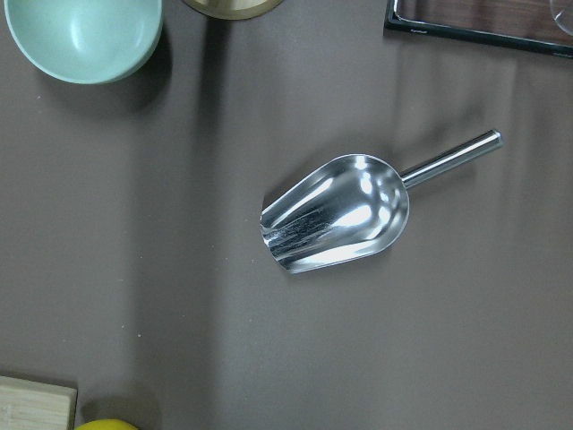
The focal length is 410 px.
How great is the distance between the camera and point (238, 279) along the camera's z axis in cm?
43.4

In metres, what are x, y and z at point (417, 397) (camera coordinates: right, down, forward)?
(0.141, 0.200, 0.450)

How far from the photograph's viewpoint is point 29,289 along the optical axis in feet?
1.410

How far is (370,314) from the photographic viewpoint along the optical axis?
44.1cm

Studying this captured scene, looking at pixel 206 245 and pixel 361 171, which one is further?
pixel 206 245

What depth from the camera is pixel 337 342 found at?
17.42 inches

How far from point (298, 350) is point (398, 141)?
0.244 meters

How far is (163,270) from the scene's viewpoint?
1.415ft

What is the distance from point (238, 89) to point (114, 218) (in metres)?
0.183

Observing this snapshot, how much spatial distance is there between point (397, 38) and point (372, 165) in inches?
5.47

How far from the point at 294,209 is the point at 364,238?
0.075 metres

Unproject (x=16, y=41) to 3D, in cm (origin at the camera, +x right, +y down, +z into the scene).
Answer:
(-23.3, -14.8, 35.3)

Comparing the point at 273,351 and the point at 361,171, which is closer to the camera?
the point at 361,171

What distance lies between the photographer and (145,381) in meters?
0.441

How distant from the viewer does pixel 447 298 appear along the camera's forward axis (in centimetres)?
44.1

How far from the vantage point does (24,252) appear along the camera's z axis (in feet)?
1.399

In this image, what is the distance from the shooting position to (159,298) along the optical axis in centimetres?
43.4

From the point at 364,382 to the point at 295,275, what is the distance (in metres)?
0.139

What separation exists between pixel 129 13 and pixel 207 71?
88mm

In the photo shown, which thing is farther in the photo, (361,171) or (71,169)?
(71,169)

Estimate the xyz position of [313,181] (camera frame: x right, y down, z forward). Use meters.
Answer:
(0.025, -0.031, 0.397)
